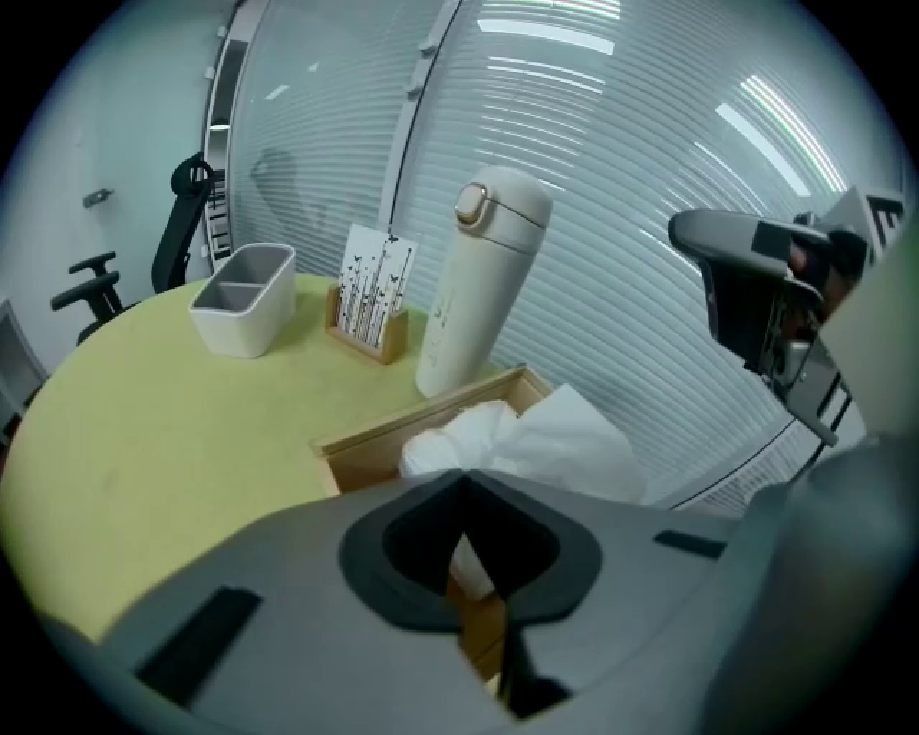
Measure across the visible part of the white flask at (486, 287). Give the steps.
True size ≈ 5.2 cm
Edges: (443, 274), (516, 296)
Size in the image = √((516 − 443)² + (296 − 274)²) = 76 px
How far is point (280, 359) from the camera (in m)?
0.196
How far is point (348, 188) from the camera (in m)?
0.358
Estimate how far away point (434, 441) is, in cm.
12.2
